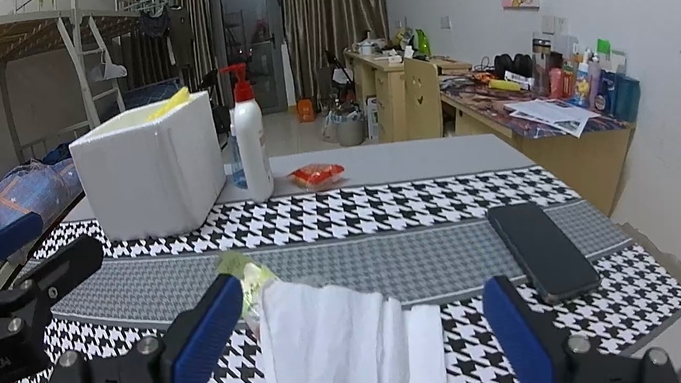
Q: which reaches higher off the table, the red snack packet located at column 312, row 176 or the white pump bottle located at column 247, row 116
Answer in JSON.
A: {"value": "white pump bottle"}
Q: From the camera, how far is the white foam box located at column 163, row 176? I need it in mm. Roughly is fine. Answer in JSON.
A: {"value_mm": 342}
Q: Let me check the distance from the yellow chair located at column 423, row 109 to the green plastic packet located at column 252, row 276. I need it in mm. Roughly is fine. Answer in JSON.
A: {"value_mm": 1096}
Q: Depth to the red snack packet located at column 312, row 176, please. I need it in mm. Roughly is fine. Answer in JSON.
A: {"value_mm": 477}
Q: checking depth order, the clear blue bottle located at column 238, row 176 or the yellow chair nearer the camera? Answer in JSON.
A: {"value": "clear blue bottle"}
